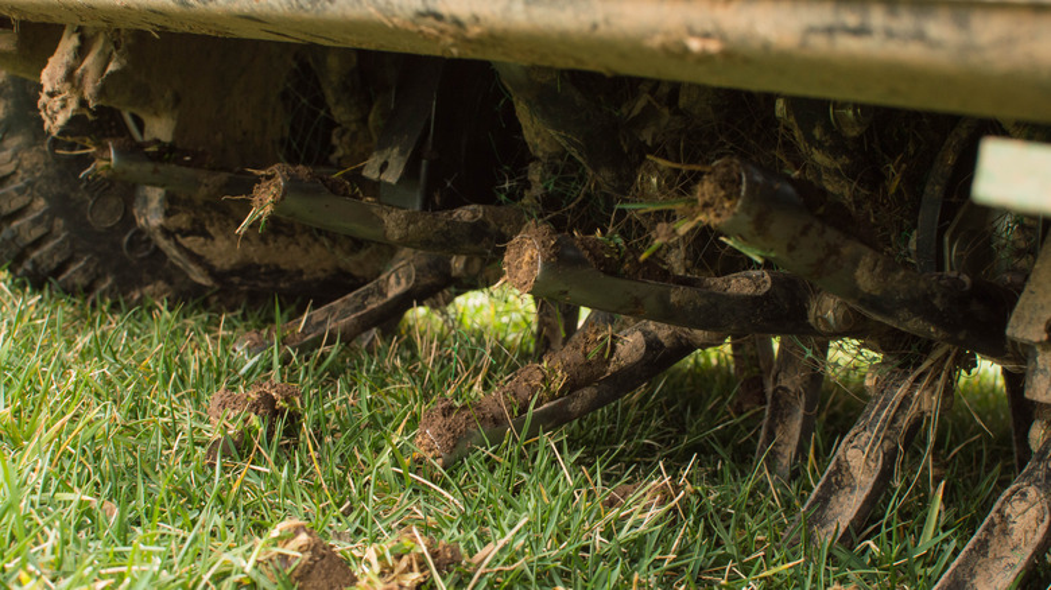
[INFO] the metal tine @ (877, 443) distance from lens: 53.7 cm.
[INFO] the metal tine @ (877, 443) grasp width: 2.0 cm.
